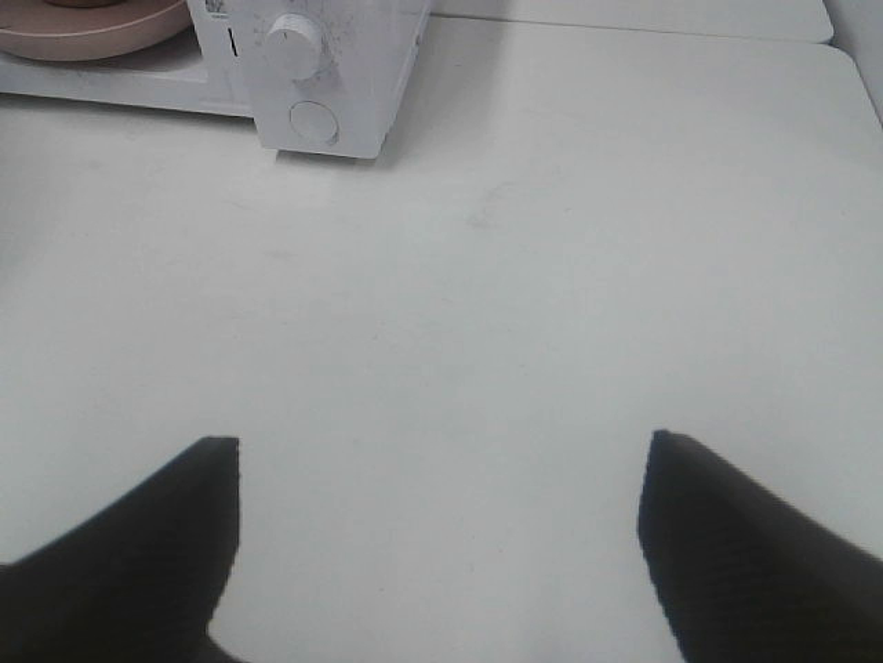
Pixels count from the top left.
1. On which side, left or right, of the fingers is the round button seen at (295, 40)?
left
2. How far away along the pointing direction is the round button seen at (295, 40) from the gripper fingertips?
about 36.6 cm
